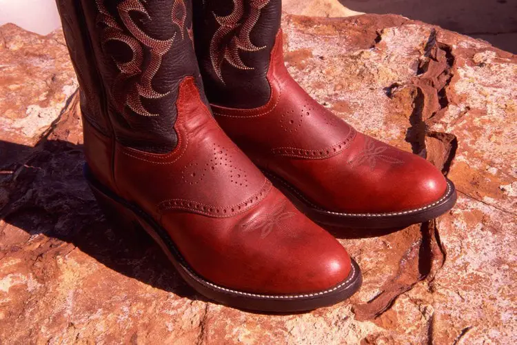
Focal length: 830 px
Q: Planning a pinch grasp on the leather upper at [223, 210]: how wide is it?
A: 109 mm
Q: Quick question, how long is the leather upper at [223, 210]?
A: 273 mm
